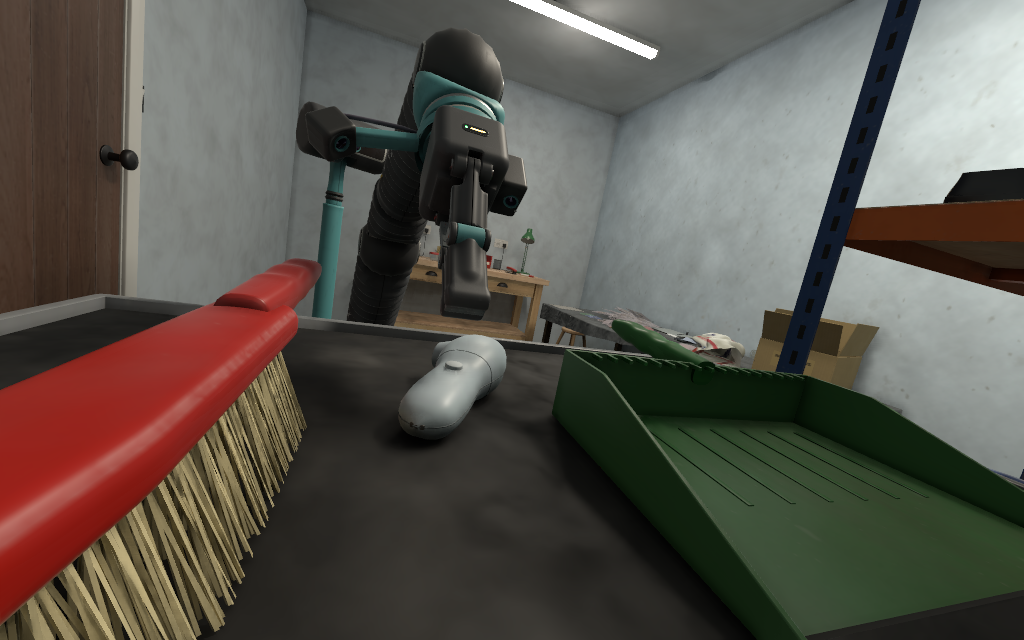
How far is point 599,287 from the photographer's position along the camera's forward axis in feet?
13.435

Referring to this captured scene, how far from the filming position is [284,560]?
0.390 ft

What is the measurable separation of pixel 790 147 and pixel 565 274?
7.686 feet

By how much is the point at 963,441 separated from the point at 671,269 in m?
1.894

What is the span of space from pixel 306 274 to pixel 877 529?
0.337 m

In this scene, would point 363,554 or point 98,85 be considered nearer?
point 363,554

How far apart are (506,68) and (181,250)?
9.924ft

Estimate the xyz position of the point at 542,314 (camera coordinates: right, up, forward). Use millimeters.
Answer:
(257, 46, 3263)

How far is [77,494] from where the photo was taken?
58 millimetres

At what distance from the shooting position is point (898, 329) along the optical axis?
171.2cm

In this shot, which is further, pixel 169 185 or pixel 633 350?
pixel 633 350

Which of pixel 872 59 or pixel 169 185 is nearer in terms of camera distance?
pixel 872 59

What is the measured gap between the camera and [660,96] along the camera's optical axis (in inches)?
137.63

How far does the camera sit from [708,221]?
2.806 m

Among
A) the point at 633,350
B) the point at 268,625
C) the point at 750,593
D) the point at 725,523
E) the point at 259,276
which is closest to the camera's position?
the point at 268,625

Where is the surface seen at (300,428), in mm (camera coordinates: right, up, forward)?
(-105, -54, 193)

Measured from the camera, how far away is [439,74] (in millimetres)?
319

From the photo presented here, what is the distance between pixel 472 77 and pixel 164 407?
32.8 cm

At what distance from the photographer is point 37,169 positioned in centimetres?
84.1

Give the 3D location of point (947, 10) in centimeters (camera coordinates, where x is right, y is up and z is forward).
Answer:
(189.7, 134.8, 168.7)

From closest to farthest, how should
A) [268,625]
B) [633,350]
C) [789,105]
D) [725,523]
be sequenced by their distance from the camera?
[268,625], [725,523], [789,105], [633,350]

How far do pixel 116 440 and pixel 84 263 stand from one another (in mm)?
1414

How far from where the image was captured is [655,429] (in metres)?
0.273
